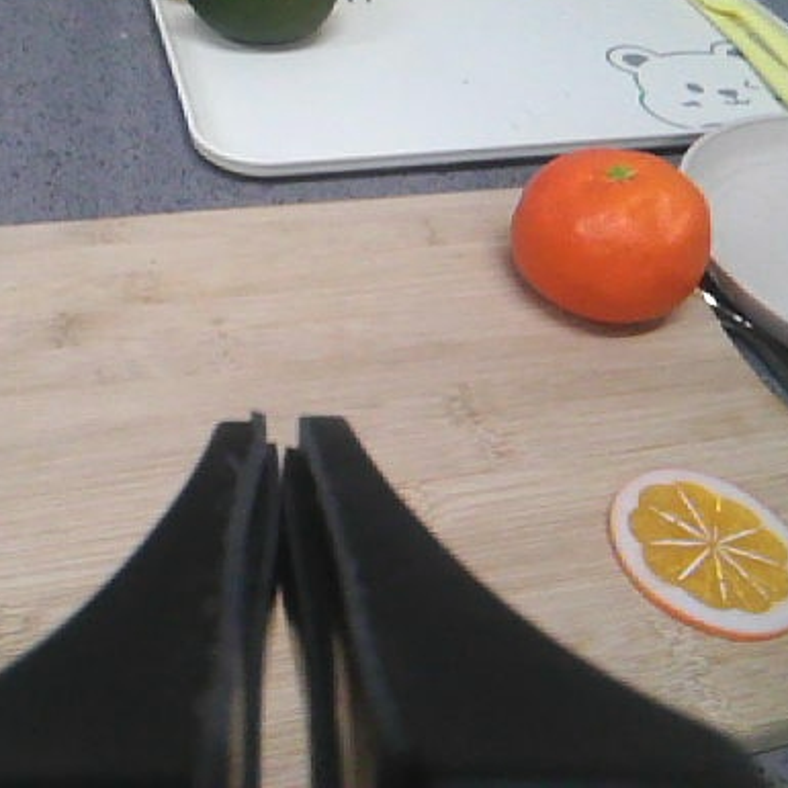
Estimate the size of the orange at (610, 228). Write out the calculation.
Actual size ≈ 6.4 cm
Endpoints: (610, 150), (610, 322)
Size in the image = 322 - 150 = 172 px
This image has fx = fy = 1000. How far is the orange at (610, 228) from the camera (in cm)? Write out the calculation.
Depth = focal length * actual size / size in the image = 1000 * 6.4 / 172 = 37.2 cm
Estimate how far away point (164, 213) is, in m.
0.44
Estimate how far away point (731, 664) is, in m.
0.28
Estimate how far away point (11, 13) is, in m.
0.57
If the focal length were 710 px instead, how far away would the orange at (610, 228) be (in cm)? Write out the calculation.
Depth = focal length * actual size / size in the image = 710 * 6.4 / 172 = 26.4 cm
